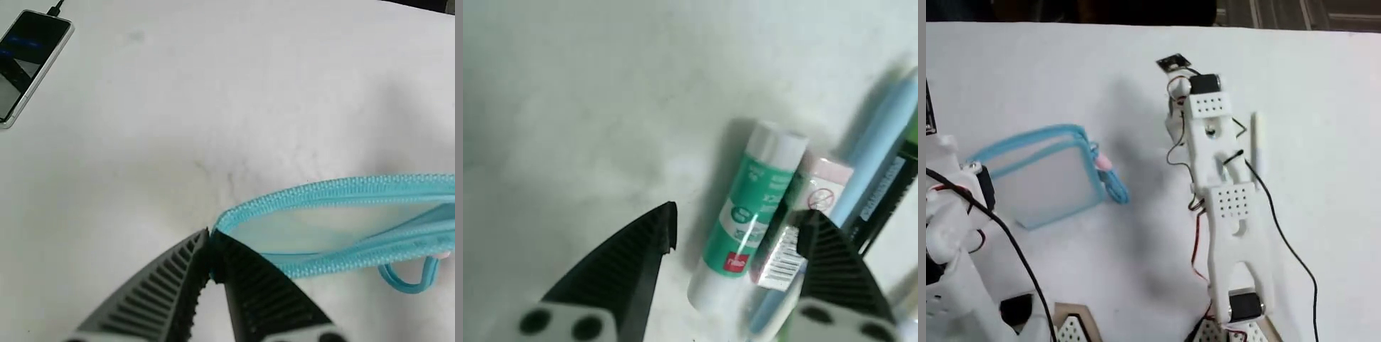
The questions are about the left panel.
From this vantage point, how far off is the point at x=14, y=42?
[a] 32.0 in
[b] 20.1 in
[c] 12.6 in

c

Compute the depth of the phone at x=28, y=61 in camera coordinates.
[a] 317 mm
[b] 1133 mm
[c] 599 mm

a

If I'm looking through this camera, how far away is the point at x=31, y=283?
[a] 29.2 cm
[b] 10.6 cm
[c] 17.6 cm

a

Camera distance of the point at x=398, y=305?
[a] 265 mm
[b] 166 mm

a

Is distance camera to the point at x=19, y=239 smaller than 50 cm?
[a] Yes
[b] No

a

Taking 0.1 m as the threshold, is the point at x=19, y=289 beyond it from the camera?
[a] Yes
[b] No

a

